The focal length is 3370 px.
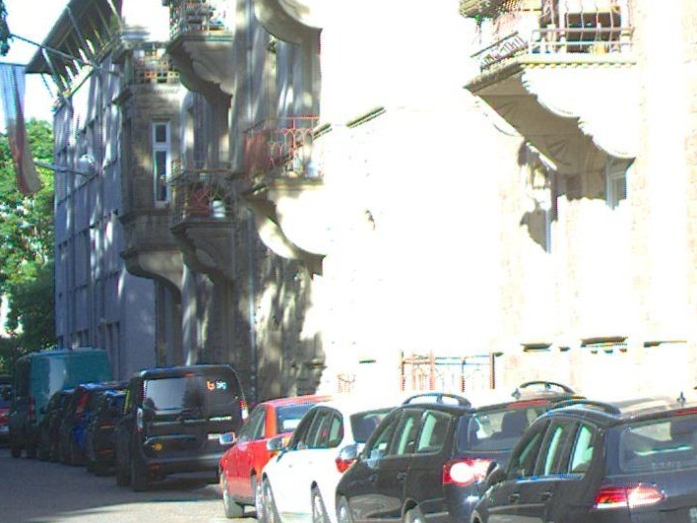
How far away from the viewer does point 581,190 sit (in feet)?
129

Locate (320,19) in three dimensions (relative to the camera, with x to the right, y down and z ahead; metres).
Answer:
(-0.46, -3.94, 55.35)

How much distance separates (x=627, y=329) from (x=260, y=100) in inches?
1272

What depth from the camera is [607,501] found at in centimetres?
2117

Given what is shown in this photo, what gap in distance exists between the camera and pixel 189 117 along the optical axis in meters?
75.5

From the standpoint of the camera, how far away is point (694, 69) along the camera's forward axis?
106ft

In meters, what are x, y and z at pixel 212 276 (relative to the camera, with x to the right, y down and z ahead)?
(-3.05, 0.34, 75.51)

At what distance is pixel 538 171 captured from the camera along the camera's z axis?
4039 cm

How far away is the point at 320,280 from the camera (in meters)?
58.9

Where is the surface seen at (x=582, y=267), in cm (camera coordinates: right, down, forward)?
(273, 7, 3933)

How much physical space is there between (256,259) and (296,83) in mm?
4038

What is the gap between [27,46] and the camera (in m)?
70.0

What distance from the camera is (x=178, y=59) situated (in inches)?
2967

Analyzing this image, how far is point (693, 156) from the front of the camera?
106ft
